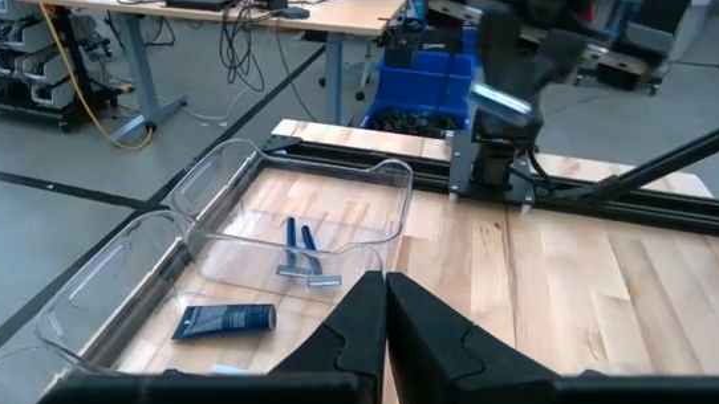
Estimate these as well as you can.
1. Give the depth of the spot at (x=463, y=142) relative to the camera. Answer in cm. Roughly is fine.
It's roughly 76 centimetres from the lens.
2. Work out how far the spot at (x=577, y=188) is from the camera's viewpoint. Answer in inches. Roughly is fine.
The depth is 26 inches.
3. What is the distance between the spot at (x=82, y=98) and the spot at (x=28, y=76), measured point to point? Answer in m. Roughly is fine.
Roughly 0.27 metres.
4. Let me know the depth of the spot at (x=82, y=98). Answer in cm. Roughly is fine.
Close to 244 centimetres.
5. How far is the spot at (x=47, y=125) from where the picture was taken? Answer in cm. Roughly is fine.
259 centimetres from the camera.
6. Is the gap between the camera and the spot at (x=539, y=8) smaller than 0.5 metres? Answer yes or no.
yes
